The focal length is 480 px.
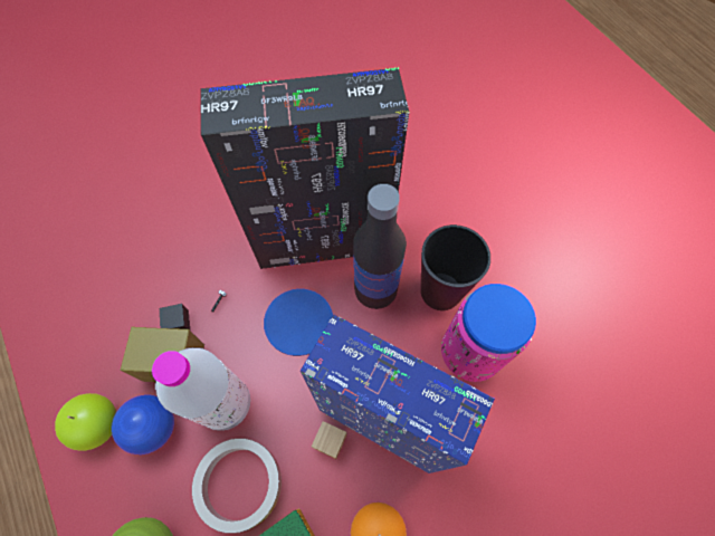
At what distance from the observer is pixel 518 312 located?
504 mm

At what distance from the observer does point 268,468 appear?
1.807 feet

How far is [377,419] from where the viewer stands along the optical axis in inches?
16.02

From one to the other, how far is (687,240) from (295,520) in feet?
2.15

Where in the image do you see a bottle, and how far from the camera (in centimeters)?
[379,250], 51.4 centimeters

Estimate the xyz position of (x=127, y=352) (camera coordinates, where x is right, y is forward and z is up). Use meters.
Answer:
(-0.269, 0.565, -0.099)

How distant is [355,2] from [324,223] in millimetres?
555

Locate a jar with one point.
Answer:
(488, 332)

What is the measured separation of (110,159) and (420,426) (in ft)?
2.15

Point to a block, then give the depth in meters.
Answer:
[174, 317], 0.623 meters

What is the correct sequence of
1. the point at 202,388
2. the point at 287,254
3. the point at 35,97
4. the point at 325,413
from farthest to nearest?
1. the point at 35,97
2. the point at 287,254
3. the point at 325,413
4. the point at 202,388

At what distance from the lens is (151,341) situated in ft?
1.87

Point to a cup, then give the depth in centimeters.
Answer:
(451, 265), 65.0 centimeters

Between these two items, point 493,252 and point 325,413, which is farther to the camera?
point 493,252

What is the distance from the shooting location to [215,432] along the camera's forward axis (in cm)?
59.0

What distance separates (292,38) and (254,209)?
48.4 centimetres

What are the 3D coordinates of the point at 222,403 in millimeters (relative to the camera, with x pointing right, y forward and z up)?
(-140, 500, -141)

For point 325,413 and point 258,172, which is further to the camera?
point 325,413

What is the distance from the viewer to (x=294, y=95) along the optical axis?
442 millimetres

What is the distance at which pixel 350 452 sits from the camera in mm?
580

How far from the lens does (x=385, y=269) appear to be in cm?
54.0
